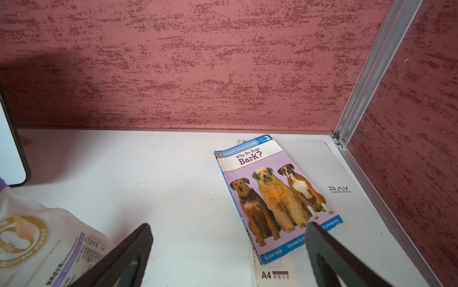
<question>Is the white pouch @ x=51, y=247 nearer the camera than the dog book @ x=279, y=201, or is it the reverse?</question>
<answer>The white pouch.</answer>
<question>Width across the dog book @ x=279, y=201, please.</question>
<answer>15.2 cm.</answer>
